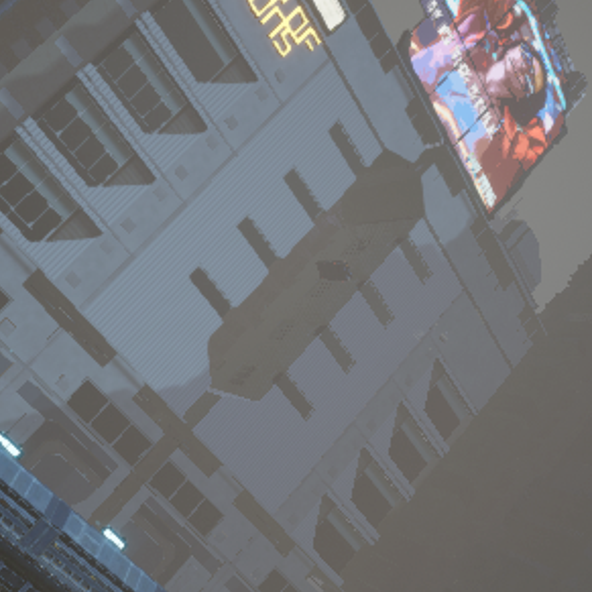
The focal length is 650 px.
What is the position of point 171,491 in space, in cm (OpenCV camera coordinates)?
(-1040, 1635, 5188)

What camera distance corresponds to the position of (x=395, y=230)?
221 feet

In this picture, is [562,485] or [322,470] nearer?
[322,470]

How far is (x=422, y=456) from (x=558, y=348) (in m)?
22.7

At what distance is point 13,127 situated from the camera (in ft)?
156

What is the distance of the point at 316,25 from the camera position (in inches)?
2312

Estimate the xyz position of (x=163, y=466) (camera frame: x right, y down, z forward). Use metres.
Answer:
(-10.96, 14.13, 51.45)

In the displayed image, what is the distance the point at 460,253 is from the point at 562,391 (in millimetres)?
22828

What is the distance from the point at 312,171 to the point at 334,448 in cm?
2487

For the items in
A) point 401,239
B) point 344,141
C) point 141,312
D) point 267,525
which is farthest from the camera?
point 401,239

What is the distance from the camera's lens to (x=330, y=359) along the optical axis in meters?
60.5

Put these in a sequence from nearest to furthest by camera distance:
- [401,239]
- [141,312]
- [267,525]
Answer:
[141,312]
[267,525]
[401,239]

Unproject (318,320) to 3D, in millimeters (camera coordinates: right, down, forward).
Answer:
(1761, 2557, 61848)

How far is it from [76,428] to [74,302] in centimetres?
957

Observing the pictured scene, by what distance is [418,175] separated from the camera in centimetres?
6643

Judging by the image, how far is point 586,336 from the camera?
8140 cm

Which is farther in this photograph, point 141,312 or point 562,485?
point 562,485

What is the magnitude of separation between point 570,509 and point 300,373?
99.2ft

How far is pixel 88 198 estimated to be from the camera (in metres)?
47.6

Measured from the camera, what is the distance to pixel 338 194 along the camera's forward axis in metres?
60.6

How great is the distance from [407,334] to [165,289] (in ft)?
84.8

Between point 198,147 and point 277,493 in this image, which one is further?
point 277,493

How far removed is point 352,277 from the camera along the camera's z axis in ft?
212
